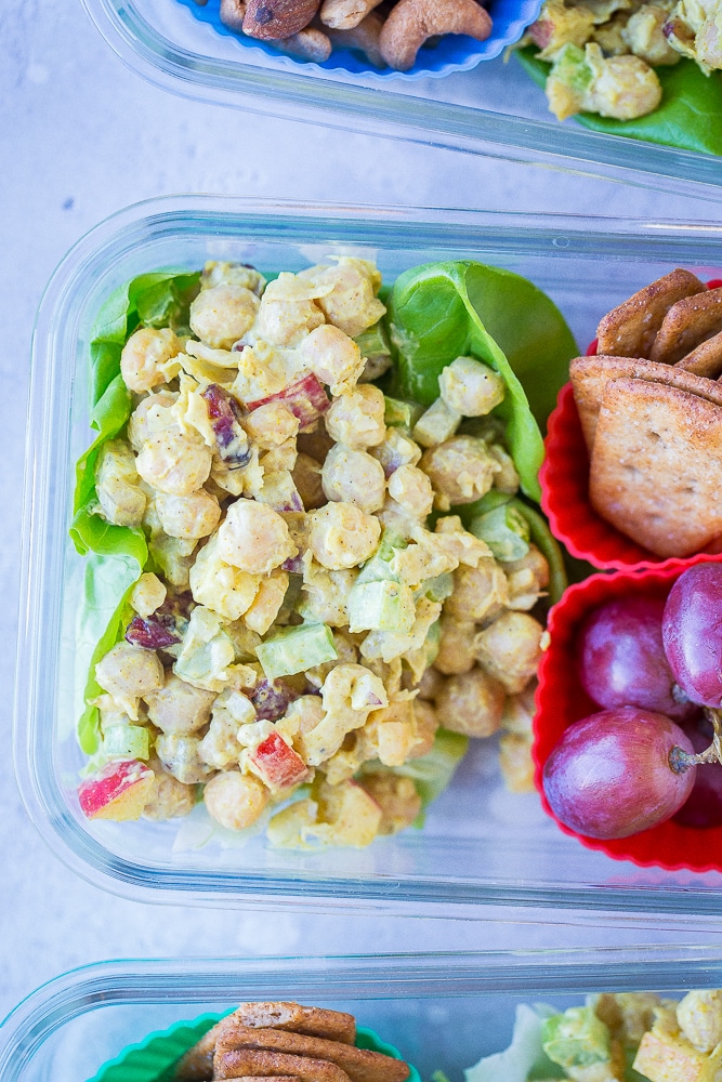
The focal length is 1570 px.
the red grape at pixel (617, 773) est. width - 0.022 meters
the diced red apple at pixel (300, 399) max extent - 0.015 meters
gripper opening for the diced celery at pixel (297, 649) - 0.008 meters
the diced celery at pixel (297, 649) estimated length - 0.013 meters
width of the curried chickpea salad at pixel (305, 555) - 0.086 meters
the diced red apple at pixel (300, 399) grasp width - 0.008 meters
